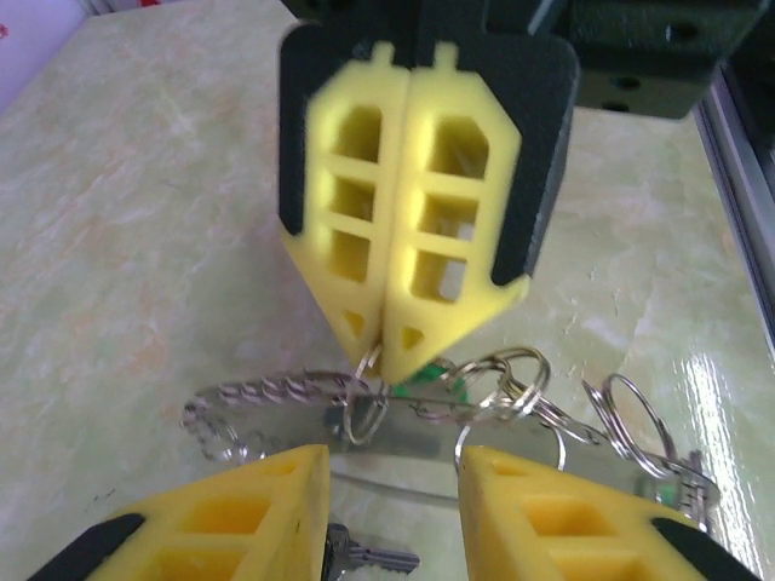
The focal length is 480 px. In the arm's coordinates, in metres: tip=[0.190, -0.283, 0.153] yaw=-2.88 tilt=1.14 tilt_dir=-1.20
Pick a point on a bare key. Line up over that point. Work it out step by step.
Bare key: at (369, 558)
Where the gripper would land: (469, 539)
Error right in the image ≈ -0.044 m
Error up in the image ≈ -0.007 m
Image right, in the arm's axes = (cos(yaw), sin(yaw)) = (cos(-2.88), sin(-2.88)) = (-0.966, -0.259)
Image up, in the arm's axes = (-sin(yaw), cos(yaw)) = (0.259, -0.966)
Move = error right × image right + error up × image up = -0.044 × (-0.966, -0.259) + (-0.007) × (0.259, -0.966) = (0.041, 0.018) m
Target = tip + move = (0.190, -0.283) + (0.041, 0.018) = (0.231, -0.265) m
Length of the move = √(0.041² + 0.018²) = 0.045 m
Lined up before moving (within 0.02 m)? 0.045 ≥ 0.02, so no
